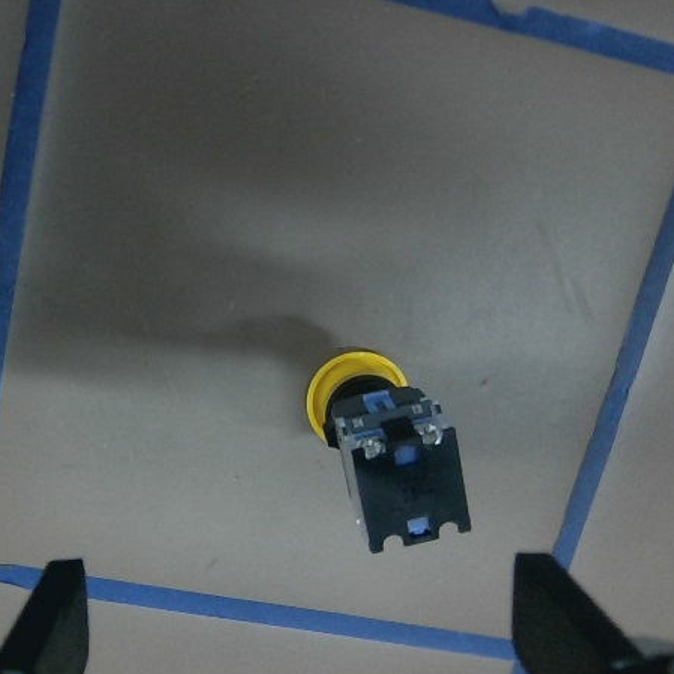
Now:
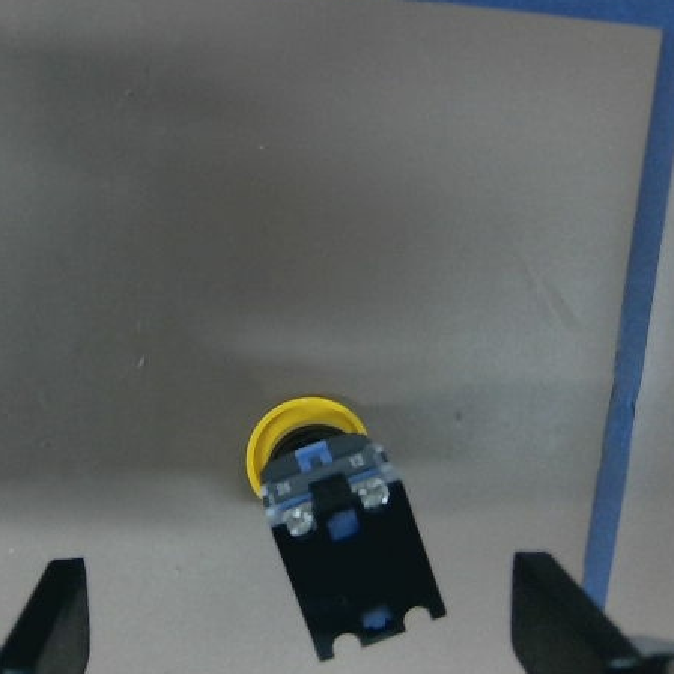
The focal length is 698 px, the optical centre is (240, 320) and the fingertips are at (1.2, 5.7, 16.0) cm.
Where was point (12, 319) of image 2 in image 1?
[129, 257]
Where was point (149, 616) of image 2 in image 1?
[208, 510]
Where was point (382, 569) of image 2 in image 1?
[429, 491]
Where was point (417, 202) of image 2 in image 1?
[480, 203]
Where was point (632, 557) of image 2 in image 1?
[604, 513]
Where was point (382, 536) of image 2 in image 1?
[433, 467]
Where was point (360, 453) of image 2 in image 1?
[420, 403]
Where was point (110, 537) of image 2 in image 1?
[185, 444]
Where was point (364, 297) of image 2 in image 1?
[423, 277]
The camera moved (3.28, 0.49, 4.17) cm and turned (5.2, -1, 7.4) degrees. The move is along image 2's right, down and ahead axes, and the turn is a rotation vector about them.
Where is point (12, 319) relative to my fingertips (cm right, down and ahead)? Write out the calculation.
In image 1: (129, 257)
Lens distortion: small
With the camera's turn undone = (129, 257) rotated by (-5.2, 1, -7.4) degrees = (139, 334)
Disparity in x = 139 - 12 = 127 px
Pixels from centre = 139 - 240 = -101 px
Depth = (focal length · move right - pixels from centre · move ahead) / disparity = (698 · 3.28 - (-101) · 4.17) / 127 = (2289.44 - (-421.17)) / 127 = 2710.61 / 127 = 21.3 cm
Right of the camera = (x - centre x) · depth / focal length = (12 - 240) · 21.3 / 698 = -7.0 cm
Down from the camera = (y - centre y) · depth / focal length = (319 - 320) · 21.3 / 698 = 0.0 cm
Offset = (right, down, depth) - fingertips = (-7.0, 0.0, 21.3) - (1.2, 5.7, 16.0) = (-8.2, -5.7, 5.3) cm
Between the fingers? no
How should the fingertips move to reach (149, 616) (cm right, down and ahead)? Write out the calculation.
In image 1: (208, 510)
Lens distortion: small
With the camera's turn undone = (208, 510) rotated by (-5.2, 1, -7.4) degrees = (249, 582)
Disparity in x = 249 - 149 = 100 px
Pixels from centre = 249 - 240 = 9 px
Depth = (focal length · move right - pixels from centre · move ahead) / disparity = (698 · 3.28 - 9 · 4.17) / 100 = (2289.44 - 37.53) / 100 = 2251.91 / 100 = 22.5 cm
Right of the camera = (x - centre x) · depth / focal length = (149 - 240) · 22.5 / 698 = -2.9 cm
Down from the camera = (y - centre y) · depth / focal length = (616 - 320) · 22.5 / 698 = 9.5 cm
Offset = (right, down, depth) - fingertips = (-2.9, 9.5, 22.5) - (1.2, 5.7, 16.0) = (-4.1, 3.8, 6.5) cm
Between the fingers? no
